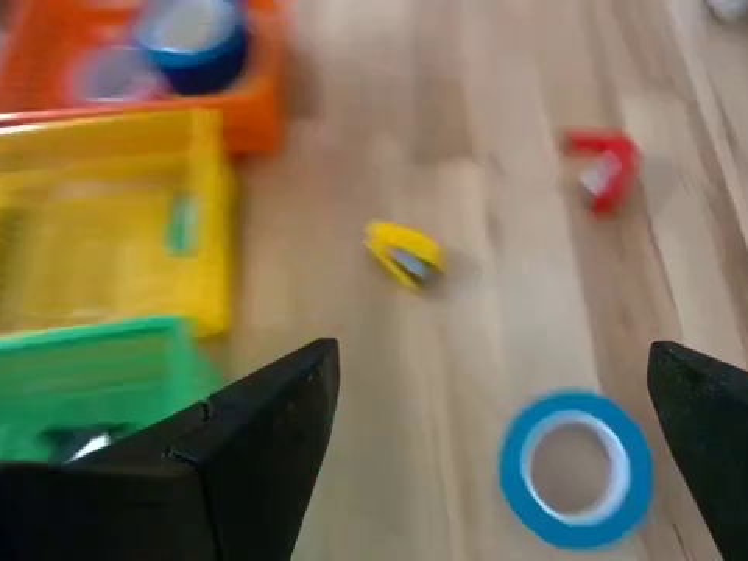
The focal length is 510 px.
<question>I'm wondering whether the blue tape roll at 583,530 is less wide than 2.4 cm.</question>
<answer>nope</answer>
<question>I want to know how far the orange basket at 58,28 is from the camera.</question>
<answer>31 cm</answer>
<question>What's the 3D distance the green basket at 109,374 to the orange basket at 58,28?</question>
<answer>23 cm</answer>
